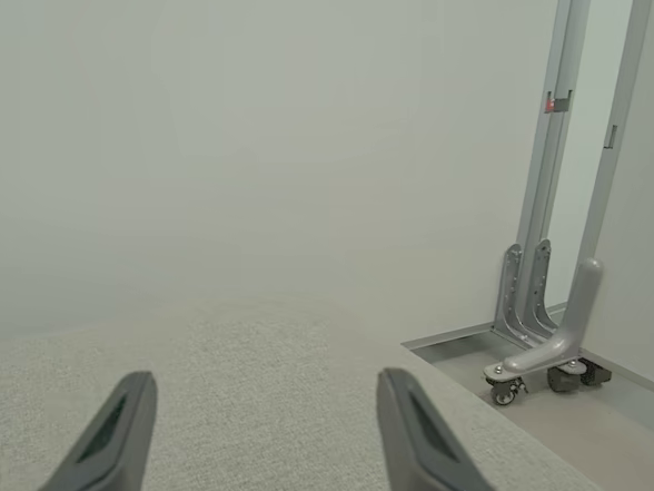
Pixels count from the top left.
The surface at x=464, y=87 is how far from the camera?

Estimated at 38.2 inches.

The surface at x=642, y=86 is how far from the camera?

Estimated at 35.2 inches.

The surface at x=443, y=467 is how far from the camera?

Estimated at 3.1 inches.

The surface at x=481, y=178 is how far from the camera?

Estimated at 40.9 inches.

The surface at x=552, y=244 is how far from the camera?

Estimated at 44.6 inches.

